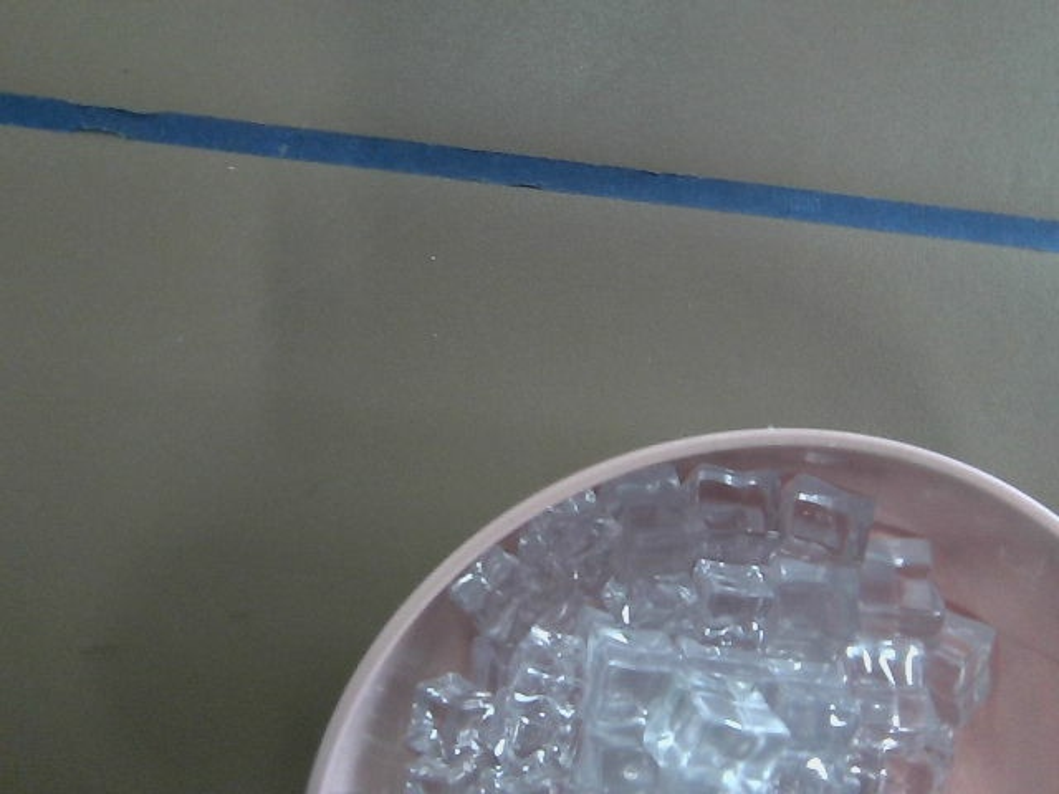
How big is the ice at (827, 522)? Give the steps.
Actual size: about 2.3 cm
Edge pixels: (782, 511), (865, 531)
Apparent size = sqrt((865 - 782)^2 + (531 - 511)^2) = 85 px
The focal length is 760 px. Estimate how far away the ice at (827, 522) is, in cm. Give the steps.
Depth = focal length * actual size / apparent size = 760 * 2.3 / 85 = 20.6 cm
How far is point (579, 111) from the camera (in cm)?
24.6
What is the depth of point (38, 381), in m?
0.248
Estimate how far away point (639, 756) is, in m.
0.207
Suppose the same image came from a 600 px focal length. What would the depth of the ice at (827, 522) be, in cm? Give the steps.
Depth = focal length * actual size / apparent size = 600 * 2.3 / 85 = 16.2 cm
